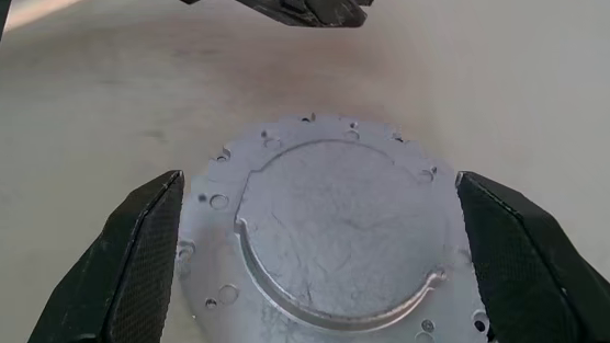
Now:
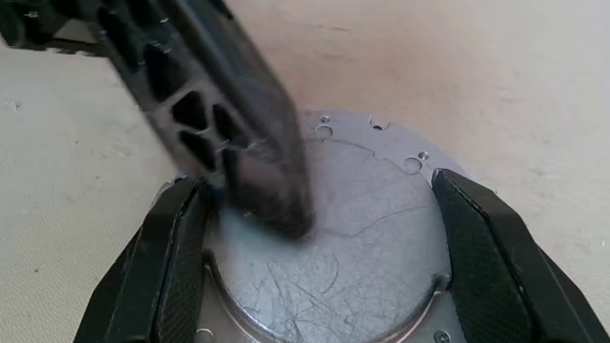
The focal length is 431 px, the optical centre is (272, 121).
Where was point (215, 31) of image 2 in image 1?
moved
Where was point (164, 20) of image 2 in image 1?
moved
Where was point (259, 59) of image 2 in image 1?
moved
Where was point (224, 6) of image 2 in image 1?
moved
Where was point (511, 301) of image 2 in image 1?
on the gripper
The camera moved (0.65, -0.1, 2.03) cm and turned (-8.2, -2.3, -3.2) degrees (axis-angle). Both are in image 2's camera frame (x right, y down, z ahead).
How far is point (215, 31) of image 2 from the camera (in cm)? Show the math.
Same point in image 1: it moved, so can't triangulate
Estimated depth ≈ 9.2 cm
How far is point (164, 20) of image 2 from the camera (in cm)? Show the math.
Same point in image 1: it moved, so can't triangulate
Estimated depth ≈ 9.3 cm
